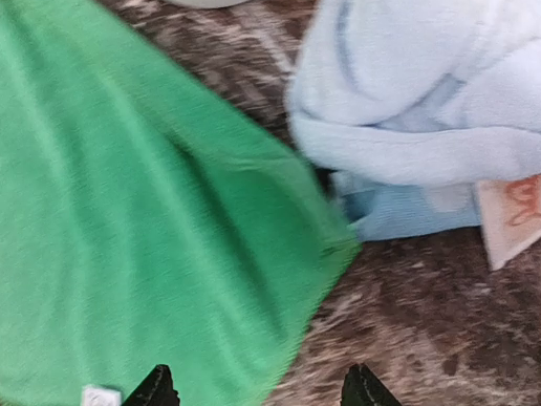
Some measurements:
Q1. In the picture, would the cloth at (x=451, y=69) be moved right or left to get to the white label at (x=102, y=402)?
A1. left

Q2. Which side of the image should the green towel at (x=125, y=229) move toward to become horizontally centred?
A2. right

Q3. In which vertical direction, as seen in the image, should the gripper move to get closer to the cloth at (x=451, y=69)?
A3. up

Q4. To be placed on the cloth at (x=451, y=69), does the white label at (x=102, y=402) have to go down or up in the frame?
A4. up

Q5. Relative to where the white label at (x=102, y=402) is in the frame, is the green towel at (x=125, y=229) up or down?
A5. up

